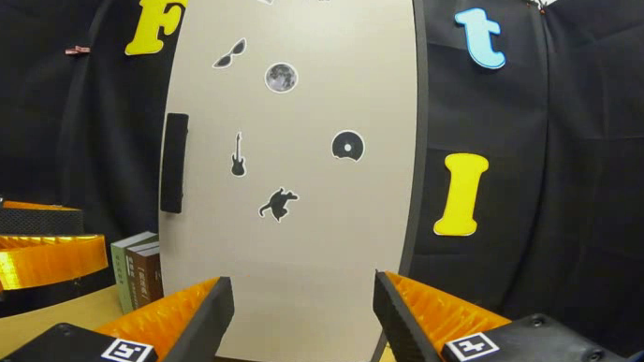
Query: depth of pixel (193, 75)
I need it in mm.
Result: 355 mm
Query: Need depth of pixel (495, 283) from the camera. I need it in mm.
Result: 909 mm
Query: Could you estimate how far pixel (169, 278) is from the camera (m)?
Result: 0.378 m
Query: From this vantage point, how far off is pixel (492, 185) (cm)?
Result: 85.5 cm
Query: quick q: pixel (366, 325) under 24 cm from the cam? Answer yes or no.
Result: No
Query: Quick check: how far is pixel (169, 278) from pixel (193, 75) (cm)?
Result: 33.1 cm
